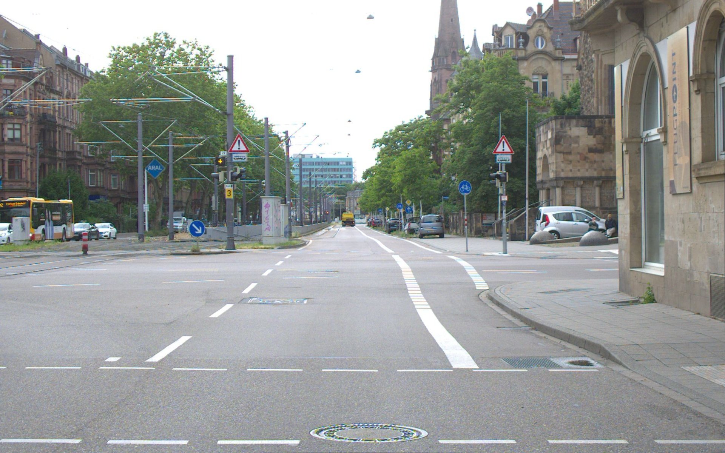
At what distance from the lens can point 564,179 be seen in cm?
7230

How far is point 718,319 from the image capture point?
16.4 meters

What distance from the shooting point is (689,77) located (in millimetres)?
17766

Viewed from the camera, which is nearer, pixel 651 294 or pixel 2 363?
pixel 2 363

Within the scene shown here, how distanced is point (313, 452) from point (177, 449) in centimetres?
88

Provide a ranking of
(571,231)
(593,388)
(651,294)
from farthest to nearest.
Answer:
1. (571,231)
2. (651,294)
3. (593,388)

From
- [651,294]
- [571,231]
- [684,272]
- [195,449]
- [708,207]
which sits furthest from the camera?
[571,231]

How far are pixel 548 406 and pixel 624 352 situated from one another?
12.0ft

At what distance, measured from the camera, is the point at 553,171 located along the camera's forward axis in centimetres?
7706

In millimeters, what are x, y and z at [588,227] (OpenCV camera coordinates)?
(11290, 278, 63964)

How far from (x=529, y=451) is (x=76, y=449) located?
2.81 metres

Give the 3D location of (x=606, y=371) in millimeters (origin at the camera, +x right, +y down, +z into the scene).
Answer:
(2345, 1413, 12315)

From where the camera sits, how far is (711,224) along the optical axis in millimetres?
16774

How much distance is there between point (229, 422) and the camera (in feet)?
29.8

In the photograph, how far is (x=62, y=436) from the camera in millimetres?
8518

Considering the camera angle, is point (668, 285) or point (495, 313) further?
point (495, 313)

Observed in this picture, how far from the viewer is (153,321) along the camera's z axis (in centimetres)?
1778

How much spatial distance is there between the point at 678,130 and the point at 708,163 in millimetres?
1573

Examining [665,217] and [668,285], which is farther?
[665,217]

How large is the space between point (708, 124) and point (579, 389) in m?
6.92

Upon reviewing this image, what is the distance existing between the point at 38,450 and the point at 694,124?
11.8 meters

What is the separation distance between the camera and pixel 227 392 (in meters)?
10.7

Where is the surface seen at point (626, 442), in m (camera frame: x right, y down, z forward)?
(1.73, 1.42, 8.40)
